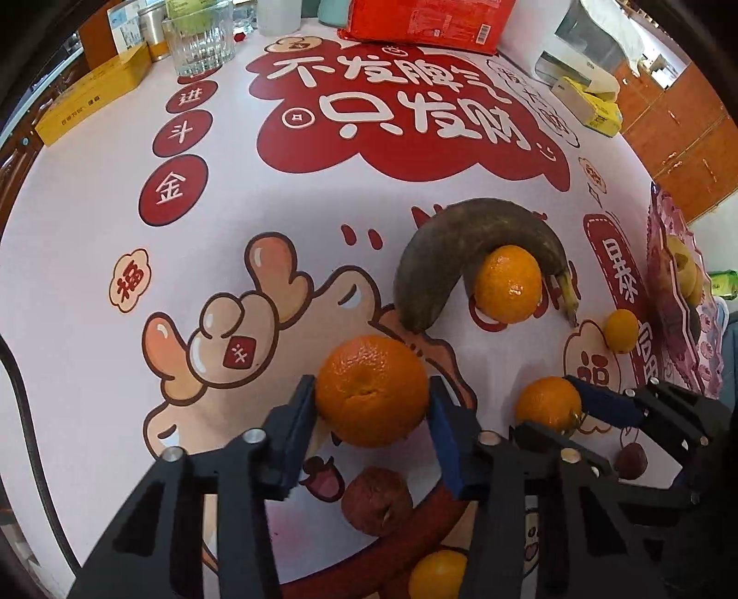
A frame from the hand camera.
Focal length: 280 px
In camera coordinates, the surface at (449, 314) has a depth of 0.150m.
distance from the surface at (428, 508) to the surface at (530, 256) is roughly 0.141m
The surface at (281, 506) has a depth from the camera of 0.108m.
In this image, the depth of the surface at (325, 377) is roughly 0.102m.
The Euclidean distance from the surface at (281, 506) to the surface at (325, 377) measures 0.074m.
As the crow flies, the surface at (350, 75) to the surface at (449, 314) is 0.250m.
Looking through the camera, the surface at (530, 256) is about 0.128m away.
